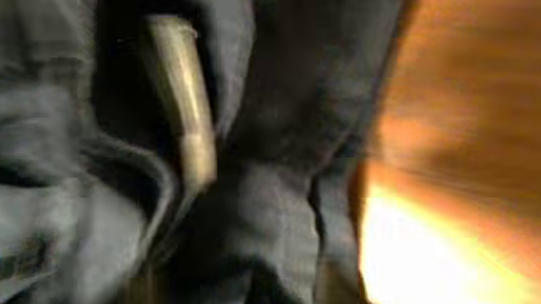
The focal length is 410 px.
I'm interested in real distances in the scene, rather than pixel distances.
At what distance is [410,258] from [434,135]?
0.036 metres

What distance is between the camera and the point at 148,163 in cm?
13.0

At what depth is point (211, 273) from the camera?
0.139 meters

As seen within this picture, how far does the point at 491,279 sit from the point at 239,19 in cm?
9.9

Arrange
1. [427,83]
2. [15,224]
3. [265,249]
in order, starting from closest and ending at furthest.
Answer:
[427,83], [265,249], [15,224]

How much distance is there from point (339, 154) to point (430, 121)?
0.026 metres

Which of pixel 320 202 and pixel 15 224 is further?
pixel 15 224

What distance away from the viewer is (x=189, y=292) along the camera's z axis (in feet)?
0.462

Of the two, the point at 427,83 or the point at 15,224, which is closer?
the point at 427,83

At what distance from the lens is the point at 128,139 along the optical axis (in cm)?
12.9

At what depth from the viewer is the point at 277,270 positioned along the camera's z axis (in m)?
0.134

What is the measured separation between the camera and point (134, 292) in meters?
0.075

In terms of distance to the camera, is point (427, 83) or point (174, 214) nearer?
point (427, 83)

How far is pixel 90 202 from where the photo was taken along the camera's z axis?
14.0cm

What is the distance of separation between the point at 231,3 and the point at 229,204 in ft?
0.207

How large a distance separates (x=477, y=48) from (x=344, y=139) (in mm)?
41

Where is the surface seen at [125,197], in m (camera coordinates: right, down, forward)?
(-0.050, 0.015, 0.135)

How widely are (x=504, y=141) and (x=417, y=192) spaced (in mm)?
25

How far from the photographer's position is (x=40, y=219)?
15.2 cm

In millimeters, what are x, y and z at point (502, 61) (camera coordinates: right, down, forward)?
(58, -23, 106)

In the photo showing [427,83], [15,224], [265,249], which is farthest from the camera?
[15,224]

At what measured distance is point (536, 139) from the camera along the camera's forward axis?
10.5 cm

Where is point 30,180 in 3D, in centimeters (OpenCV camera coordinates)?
(-9.5, 1.2, 15.3)
